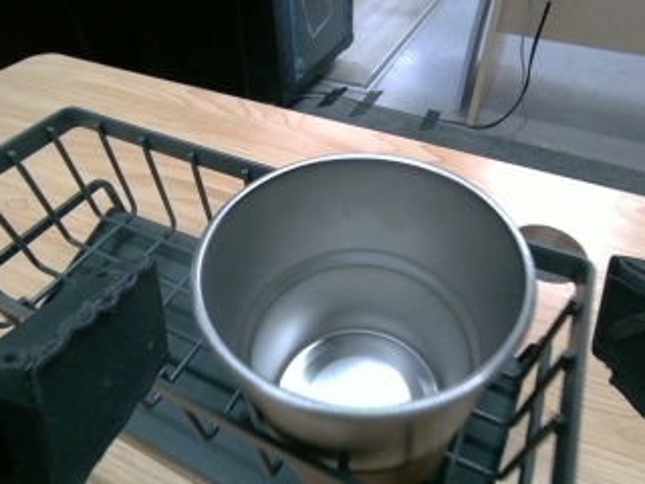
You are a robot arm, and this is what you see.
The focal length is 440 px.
(1) From the camera, how far is the steel cup at pixel x=365, y=311, in cm?
Solution: 15.9
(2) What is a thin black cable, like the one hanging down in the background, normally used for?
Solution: carrying power or signals
(3) Using depth, how far is the steel cup at pixel x=365, y=311 from pixel x=146, y=331, in cm?
Solution: 9.1
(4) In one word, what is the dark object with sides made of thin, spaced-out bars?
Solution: basket
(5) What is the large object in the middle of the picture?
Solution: a metal cup
(6) Tell me the distance from the viewpoint to pixel x=236, y=277. Answer in cm.
Solution: 12.4
(7) What's the depth of pixel x=410, y=351 in this frame, in cm?
Solution: 15.5
